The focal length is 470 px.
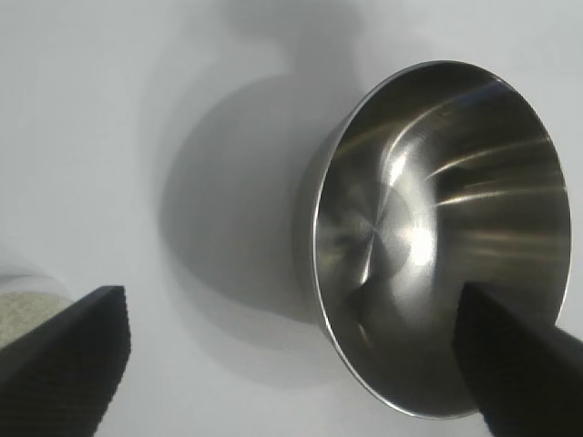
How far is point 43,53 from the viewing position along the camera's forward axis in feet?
0.91

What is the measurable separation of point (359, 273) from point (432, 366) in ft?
0.27

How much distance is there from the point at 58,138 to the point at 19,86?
35 mm

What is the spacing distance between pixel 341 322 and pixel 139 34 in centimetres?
23.6

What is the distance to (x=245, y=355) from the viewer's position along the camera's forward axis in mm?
319

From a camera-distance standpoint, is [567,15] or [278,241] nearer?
[278,241]

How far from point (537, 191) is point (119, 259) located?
26.9 centimetres

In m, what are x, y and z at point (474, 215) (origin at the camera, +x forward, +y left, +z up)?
(0.335, -0.125, -0.006)

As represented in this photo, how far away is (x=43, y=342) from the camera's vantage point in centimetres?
9.0

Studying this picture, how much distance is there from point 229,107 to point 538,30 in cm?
33.2

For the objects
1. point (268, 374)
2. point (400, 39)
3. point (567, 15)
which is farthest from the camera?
point (567, 15)

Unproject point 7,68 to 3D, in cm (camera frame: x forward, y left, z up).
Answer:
(26.9, 16.4, 7.8)

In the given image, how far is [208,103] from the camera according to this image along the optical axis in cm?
32.1

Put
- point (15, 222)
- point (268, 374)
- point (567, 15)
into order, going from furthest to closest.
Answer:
point (567, 15) → point (268, 374) → point (15, 222)

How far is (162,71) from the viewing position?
1.011 feet

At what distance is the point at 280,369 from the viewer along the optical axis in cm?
32.9

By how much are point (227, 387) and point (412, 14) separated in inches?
13.12

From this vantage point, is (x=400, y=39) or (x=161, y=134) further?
(x=400, y=39)

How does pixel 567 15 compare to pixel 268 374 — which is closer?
pixel 268 374

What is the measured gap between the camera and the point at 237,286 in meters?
0.32

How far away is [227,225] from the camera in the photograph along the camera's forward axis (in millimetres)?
322

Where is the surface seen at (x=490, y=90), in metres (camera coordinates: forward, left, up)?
(0.285, -0.116, 0.070)

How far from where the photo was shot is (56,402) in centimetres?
9.0
